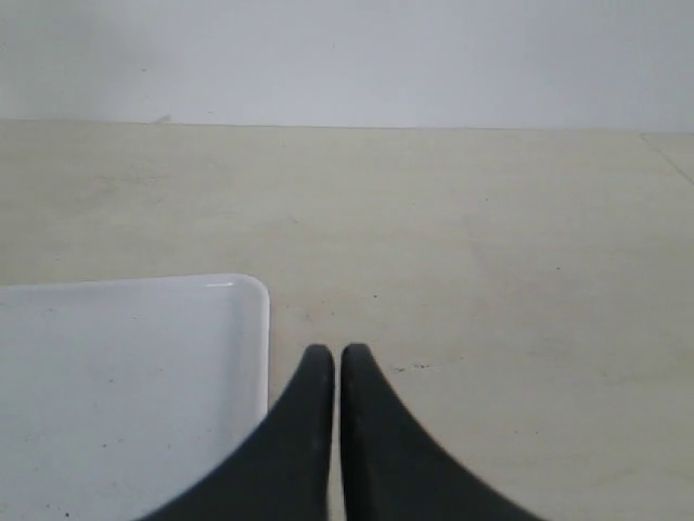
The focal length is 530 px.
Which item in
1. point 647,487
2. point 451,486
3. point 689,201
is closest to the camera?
point 451,486

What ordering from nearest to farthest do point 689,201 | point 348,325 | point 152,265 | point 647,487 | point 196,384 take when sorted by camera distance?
point 647,487 < point 196,384 < point 348,325 < point 152,265 < point 689,201

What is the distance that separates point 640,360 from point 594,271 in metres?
0.094

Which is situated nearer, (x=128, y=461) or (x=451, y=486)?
(x=451, y=486)

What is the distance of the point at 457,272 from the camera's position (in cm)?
42.8

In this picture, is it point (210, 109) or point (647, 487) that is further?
point (210, 109)

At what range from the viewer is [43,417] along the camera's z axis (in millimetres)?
312

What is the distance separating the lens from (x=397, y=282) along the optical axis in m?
0.417

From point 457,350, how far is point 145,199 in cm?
33.2

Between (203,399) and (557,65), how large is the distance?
0.523m

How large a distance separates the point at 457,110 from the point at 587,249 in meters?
0.258

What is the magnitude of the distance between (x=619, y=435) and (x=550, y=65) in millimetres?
439

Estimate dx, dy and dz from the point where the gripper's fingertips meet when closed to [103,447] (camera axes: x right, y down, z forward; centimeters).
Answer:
(-13.2, 8.4, 17.6)

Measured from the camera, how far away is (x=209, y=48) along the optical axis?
0.608 m

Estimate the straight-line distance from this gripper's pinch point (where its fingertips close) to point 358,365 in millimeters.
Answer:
18

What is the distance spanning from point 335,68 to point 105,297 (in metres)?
0.364

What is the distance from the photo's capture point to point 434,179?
55.8 centimetres

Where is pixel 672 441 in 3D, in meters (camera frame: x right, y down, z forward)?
(0.184, 0.115, 0.303)

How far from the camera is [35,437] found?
0.301 metres

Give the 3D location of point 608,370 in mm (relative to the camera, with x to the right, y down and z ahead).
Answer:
(169, 86, 346)

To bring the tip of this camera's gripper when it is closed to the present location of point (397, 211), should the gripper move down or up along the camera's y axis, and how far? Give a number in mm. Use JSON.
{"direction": "up", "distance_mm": 56}

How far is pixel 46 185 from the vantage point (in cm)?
54.2

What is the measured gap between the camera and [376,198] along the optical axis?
20.70 inches

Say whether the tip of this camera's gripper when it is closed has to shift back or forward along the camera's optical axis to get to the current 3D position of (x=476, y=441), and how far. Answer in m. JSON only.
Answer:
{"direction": "forward", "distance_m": 0.182}

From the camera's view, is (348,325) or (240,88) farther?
(240,88)

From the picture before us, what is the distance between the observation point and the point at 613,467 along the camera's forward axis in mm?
290

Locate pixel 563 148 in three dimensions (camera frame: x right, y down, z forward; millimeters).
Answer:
(253, -102, 622)
